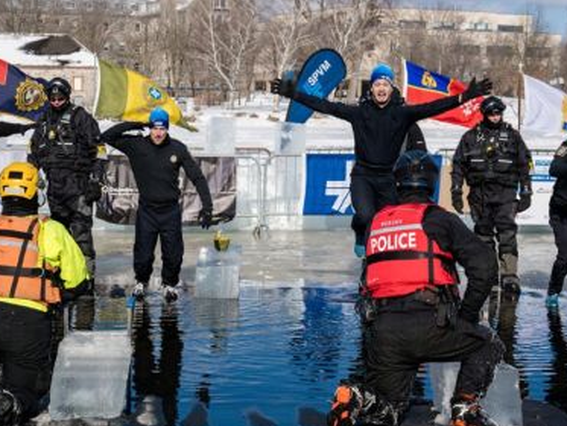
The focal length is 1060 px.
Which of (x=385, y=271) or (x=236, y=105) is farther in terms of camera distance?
(x=236, y=105)

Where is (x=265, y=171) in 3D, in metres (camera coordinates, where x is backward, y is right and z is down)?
(-15.96, -0.28, -0.63)

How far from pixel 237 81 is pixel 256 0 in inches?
205

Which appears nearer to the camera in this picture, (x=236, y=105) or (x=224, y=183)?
(x=224, y=183)

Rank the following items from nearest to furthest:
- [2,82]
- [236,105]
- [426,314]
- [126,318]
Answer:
1. [426,314]
2. [126,318]
3. [2,82]
4. [236,105]

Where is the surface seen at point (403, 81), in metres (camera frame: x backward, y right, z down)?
(-16.25, 1.83, -2.00)

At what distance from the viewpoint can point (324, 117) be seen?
176 feet

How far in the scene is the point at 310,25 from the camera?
6449 cm

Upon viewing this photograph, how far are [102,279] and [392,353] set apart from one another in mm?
6496

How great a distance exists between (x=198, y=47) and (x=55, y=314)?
6431cm

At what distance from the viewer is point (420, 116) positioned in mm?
9271

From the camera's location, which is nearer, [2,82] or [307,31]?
[2,82]

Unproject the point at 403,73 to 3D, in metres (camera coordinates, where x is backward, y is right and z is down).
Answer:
(-16.19, 1.82, -2.11)

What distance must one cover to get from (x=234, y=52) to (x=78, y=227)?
185 ft

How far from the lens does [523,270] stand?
13.0 meters

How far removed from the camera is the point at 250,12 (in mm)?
65010

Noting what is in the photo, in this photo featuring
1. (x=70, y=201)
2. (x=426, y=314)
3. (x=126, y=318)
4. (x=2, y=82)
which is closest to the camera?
(x=426, y=314)

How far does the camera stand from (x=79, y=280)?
20.0 ft

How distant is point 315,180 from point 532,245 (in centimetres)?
332

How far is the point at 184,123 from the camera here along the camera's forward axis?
14.9m

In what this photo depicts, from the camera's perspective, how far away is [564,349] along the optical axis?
856 centimetres

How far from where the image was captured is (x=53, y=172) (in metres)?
10.2

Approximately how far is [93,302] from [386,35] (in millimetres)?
62277
